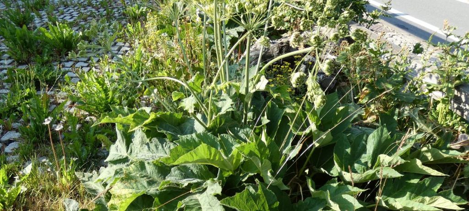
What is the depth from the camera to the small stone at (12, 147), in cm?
316.4
